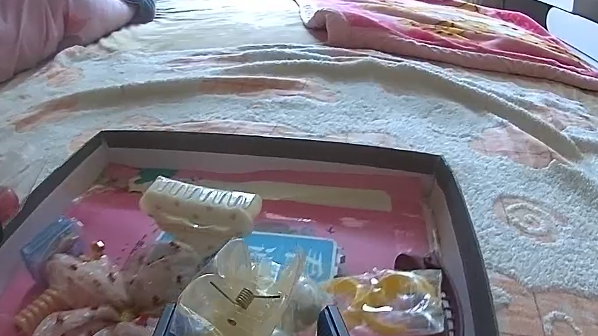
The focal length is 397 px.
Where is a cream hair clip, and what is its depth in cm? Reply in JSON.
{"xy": [200, 208], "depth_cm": 24.0}
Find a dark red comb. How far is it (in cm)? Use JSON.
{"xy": [448, 324], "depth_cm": 16.4}
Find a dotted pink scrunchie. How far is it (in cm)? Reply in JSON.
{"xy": [100, 305], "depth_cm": 19.5}
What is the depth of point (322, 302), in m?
0.116
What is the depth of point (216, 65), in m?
0.592
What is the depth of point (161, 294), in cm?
20.7
